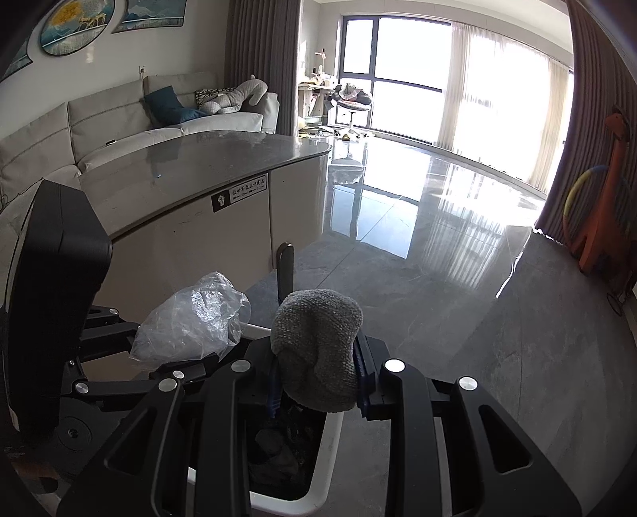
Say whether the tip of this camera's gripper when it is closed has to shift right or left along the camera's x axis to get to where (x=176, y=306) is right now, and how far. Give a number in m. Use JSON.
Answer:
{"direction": "left", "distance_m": 0.089}

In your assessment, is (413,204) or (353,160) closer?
(413,204)

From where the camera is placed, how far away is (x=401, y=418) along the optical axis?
0.05 metres

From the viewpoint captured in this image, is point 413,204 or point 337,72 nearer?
point 413,204

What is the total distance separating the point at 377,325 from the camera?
0.65m

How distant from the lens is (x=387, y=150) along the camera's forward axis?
2696 mm

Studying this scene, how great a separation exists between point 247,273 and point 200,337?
1.153 ft

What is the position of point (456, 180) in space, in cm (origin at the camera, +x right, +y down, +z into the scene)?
(135.4, -79.7, 203.3)

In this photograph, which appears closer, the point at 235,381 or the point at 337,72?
the point at 235,381

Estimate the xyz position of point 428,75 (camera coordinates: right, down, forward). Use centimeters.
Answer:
(159.3, -268.7, 250.2)

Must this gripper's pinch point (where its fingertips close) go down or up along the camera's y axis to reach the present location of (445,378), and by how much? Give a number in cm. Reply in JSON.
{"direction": "down", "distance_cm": 25.6}

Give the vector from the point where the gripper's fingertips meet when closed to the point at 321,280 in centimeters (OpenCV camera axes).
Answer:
(0.8, 2.4, 65.4)

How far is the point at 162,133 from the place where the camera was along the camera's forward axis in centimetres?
116.3

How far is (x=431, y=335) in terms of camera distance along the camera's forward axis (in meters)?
0.62

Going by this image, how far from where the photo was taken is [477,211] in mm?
1443

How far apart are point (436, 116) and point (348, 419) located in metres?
3.80

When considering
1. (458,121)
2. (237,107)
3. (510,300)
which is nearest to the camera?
(510,300)

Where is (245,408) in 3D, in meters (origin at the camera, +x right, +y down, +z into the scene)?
(-0.022, 0.045, 0.063)

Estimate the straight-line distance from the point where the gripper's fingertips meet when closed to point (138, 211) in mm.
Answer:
288

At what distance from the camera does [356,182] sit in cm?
159.9

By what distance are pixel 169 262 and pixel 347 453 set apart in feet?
1.56

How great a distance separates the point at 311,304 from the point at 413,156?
3073 mm

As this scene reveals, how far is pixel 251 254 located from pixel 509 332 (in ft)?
2.69

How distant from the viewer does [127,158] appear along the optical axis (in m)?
0.55

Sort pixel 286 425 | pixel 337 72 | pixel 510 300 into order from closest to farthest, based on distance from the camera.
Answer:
pixel 286 425
pixel 510 300
pixel 337 72

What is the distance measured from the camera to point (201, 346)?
0.13m

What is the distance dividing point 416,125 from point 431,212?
261.0cm
